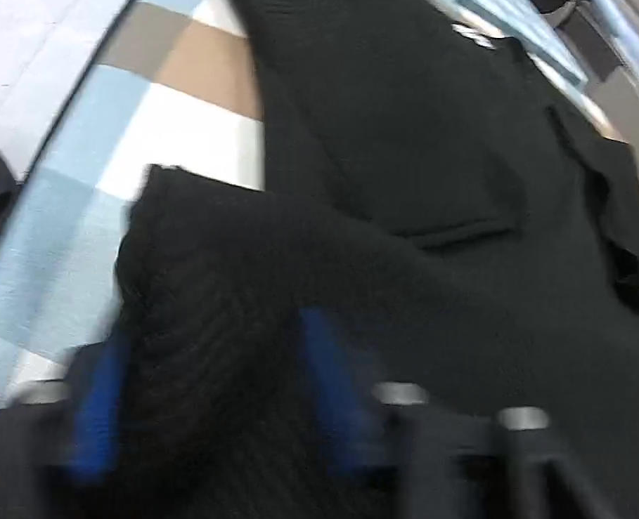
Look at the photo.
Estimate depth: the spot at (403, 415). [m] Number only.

0.078

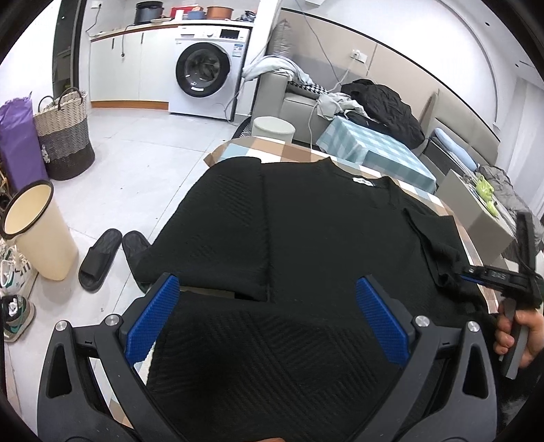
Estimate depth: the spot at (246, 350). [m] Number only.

0.159

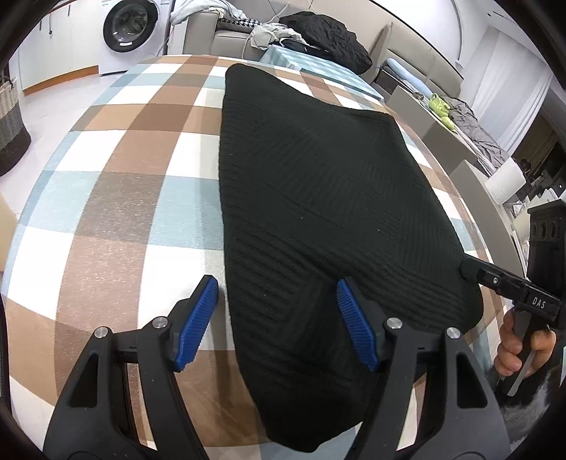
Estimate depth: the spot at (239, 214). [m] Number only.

0.142

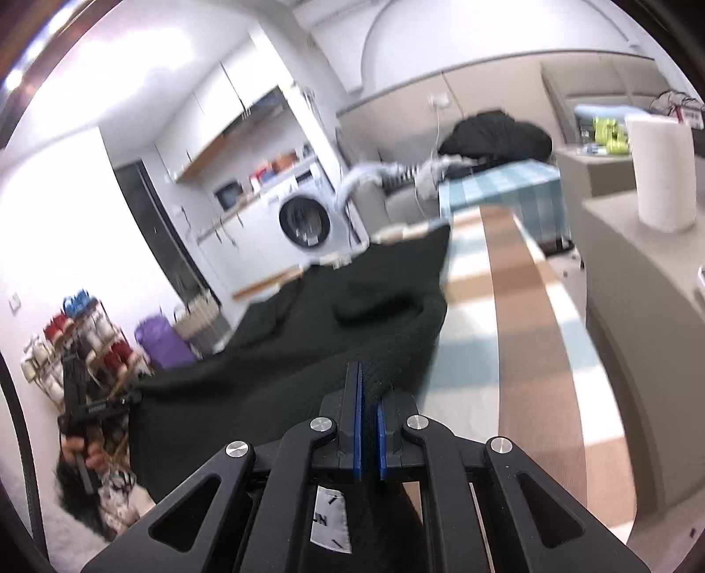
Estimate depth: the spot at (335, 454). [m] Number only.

0.072

